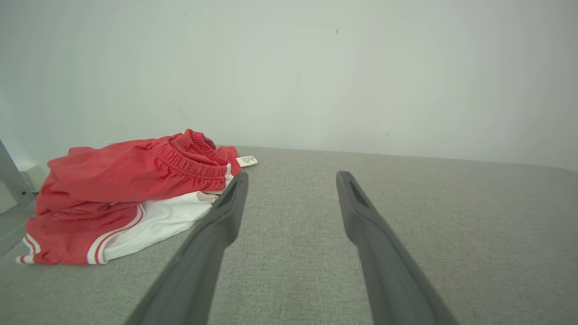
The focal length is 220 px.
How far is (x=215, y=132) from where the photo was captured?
0.636 metres

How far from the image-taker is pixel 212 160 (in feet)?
1.056

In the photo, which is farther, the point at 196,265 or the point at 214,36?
the point at 214,36

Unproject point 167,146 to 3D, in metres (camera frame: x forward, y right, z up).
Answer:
(0.249, -0.139, 0.030)

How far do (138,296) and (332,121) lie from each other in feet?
1.810

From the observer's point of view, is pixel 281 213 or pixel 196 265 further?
pixel 281 213

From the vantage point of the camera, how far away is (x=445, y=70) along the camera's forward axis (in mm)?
547

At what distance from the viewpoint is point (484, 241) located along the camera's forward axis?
0.858 feet

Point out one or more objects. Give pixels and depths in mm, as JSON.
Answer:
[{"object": "garment", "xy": [126, 194], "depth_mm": 221}]

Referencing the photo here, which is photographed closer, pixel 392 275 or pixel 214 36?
pixel 392 275

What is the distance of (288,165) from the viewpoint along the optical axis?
0.397 meters

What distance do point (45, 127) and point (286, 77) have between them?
0.752 m

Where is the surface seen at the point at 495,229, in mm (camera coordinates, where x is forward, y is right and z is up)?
(279, 268, -75)

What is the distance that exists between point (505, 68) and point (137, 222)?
0.850 m

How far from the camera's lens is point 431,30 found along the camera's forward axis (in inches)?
20.01

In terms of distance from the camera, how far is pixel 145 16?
506mm

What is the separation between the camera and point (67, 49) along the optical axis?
53.8 centimetres

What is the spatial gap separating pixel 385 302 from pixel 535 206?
1.466 ft
